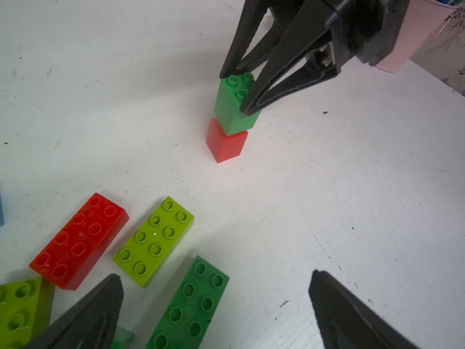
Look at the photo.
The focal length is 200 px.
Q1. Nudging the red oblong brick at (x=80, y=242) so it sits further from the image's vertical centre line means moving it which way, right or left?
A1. left

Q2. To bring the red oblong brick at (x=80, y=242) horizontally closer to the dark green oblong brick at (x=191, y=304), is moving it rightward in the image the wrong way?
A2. no

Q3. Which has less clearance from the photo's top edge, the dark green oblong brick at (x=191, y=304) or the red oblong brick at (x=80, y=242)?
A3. the red oblong brick

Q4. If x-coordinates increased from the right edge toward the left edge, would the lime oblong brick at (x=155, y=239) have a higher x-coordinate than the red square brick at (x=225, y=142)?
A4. yes

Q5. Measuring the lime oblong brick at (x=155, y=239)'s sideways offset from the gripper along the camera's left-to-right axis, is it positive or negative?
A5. negative

